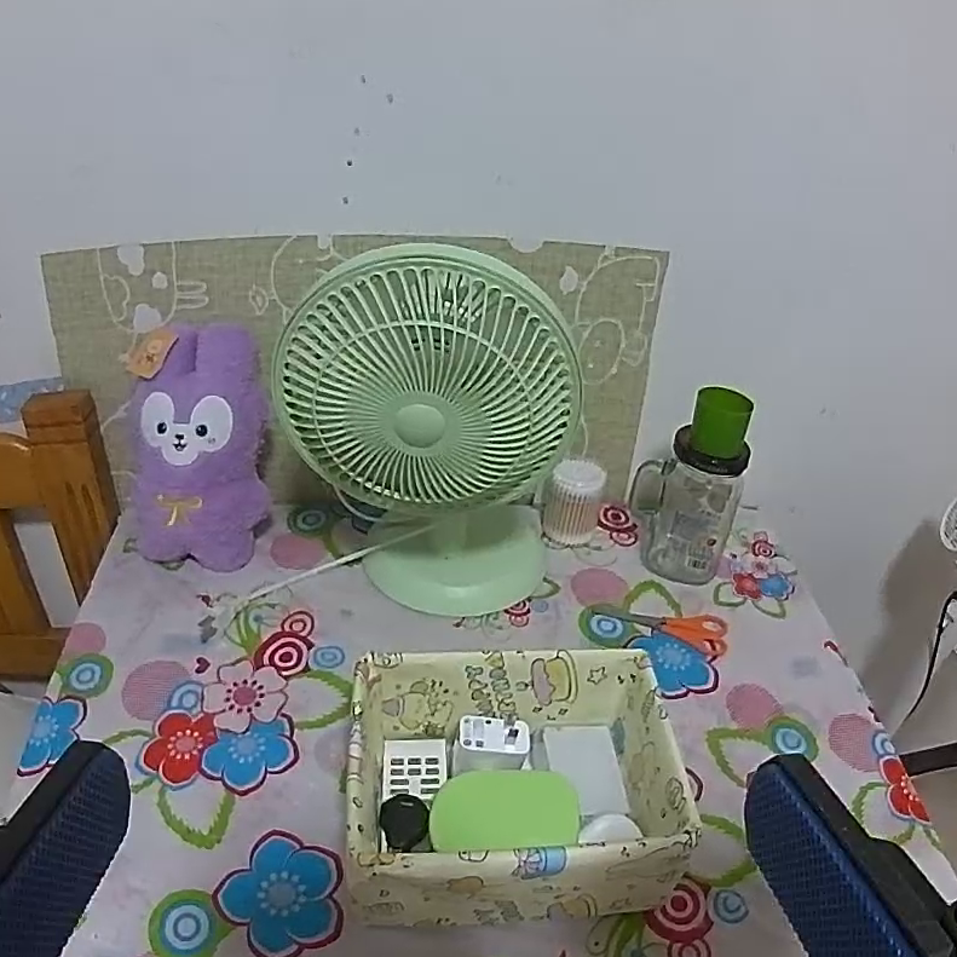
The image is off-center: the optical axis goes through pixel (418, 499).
### Please provide the camera-relative position of the purple plush as an (x, y, z) triple in inches, using the convention x forward, y left, z up.
(25.1, 8.3, 4.1)

### where is the green fan relative to the camera? answer as x, y, z in inches, using x forward, y left, z up.
(18.5, 0.2, 4.1)

